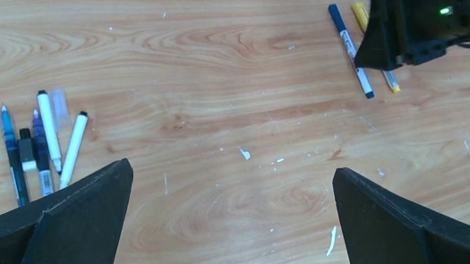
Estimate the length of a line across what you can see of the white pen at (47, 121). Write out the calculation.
Actual size ≈ 8.4 cm
Edges: (41, 90), (59, 172)
Size in the image = √((59 − 41)² + (172 − 90)²) = 84 px
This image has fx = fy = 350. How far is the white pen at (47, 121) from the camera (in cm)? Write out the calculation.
Depth = focal length × actual size / size in the image = 350 × 8.4 / 84 = 35.0 cm
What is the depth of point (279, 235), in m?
0.376
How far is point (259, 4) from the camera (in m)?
0.459
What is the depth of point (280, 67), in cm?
44.0
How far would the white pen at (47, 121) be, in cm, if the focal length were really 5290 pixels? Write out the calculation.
Depth = focal length × actual size / size in the image = 5290 × 8.4 / 84 = 529.0 cm
